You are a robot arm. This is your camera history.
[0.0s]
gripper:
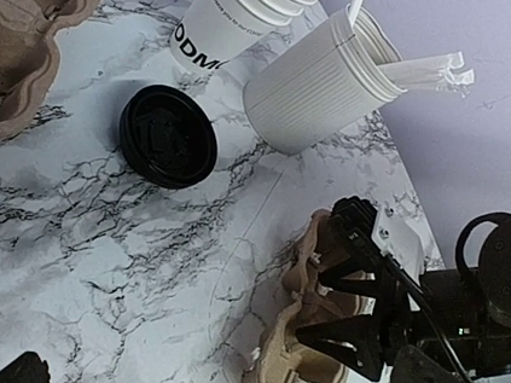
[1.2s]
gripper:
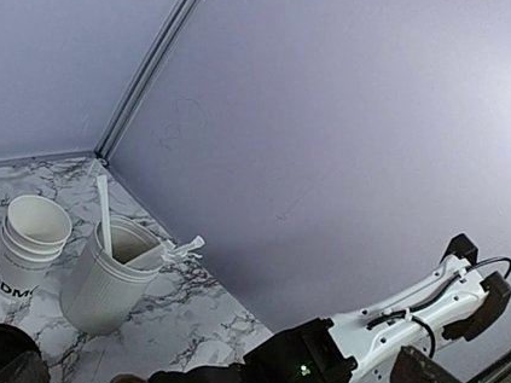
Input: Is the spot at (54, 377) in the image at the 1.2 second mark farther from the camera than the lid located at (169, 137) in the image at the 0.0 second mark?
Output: Yes
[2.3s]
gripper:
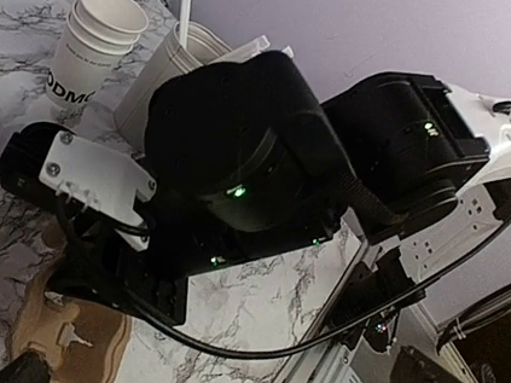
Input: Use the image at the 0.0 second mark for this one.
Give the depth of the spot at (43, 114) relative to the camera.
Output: 280 millimetres
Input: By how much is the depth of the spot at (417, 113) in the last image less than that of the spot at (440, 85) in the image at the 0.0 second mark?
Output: 129 millimetres
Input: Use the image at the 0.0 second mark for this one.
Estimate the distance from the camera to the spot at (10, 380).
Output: 74 millimetres
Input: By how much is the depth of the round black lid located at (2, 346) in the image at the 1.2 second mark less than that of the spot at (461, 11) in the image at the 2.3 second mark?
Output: 207 millimetres
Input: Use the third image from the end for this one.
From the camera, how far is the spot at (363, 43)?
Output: 432 millimetres
